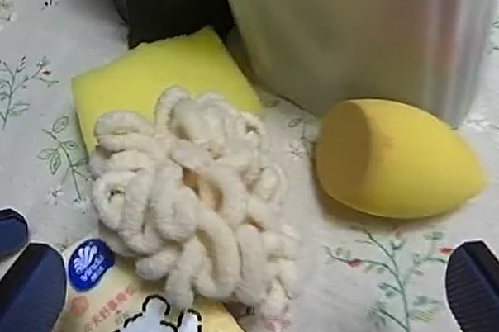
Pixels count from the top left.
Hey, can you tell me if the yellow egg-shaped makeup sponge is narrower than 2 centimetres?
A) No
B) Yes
A

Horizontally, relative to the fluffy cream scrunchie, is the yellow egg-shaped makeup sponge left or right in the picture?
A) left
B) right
B

